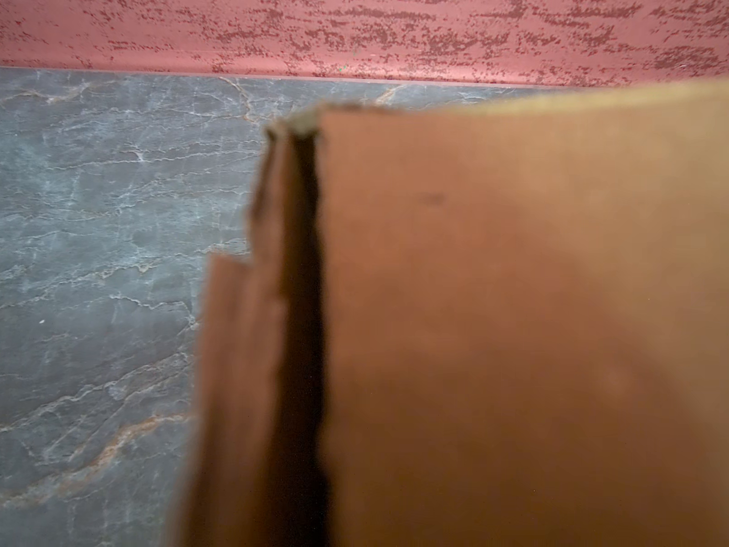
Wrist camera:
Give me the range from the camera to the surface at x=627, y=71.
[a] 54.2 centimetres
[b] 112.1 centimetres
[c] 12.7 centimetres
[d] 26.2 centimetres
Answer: [d] 26.2 centimetres
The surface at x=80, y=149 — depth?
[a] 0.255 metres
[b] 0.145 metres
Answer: [a] 0.255 metres
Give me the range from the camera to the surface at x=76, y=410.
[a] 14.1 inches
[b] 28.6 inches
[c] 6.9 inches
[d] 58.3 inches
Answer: [c] 6.9 inches
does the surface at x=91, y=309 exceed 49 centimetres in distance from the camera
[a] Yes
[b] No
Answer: [b] No
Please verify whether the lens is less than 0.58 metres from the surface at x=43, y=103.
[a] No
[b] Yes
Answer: [b] Yes
